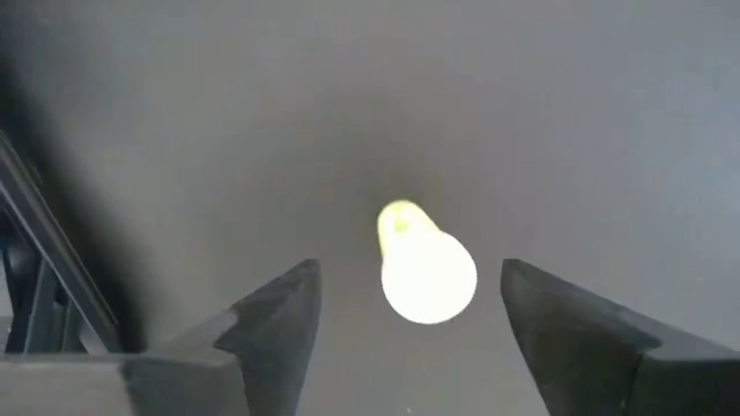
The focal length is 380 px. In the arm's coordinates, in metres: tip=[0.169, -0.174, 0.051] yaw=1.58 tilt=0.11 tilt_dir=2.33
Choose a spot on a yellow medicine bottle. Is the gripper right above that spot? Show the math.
Yellow medicine bottle: at (426, 264)
Going straight down, the gripper lands at: (406, 272)
Gap right in the picture ≈ 0.006 m
Gap up in the picture ≈ 0.002 m
Picture right, in the arm's axes = (cos(yaw), sin(yaw)) = (cos(1.58), sin(1.58)) = (-0.009, 1.000)
Picture up, in the arm's axes = (-sin(yaw), cos(yaw)) = (-1.000, -0.009)
Move = gap right × picture right + gap up × picture up = 0.006 × (-0.009, 1.000) + 0.002 × (-1.000, -0.009) = (-0.002, 0.006) m
Target = tip + move = (0.169, -0.174) + (-0.002, 0.006) = (0.167, -0.168) m
Distance to move = √((-0.002)² + 0.006²) = 0.006 m
Lined up (within 0.02 m)? 0.006 < 0.02, so yes
